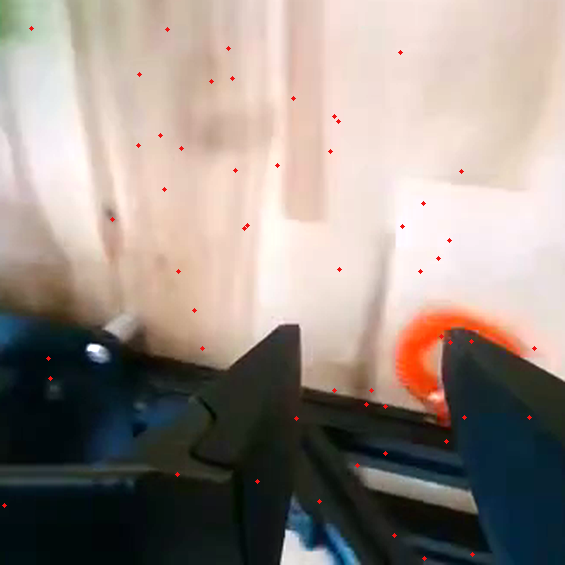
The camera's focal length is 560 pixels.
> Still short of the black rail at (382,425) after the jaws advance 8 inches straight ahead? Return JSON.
{"value": false}
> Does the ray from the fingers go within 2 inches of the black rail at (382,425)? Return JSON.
{"value": false}
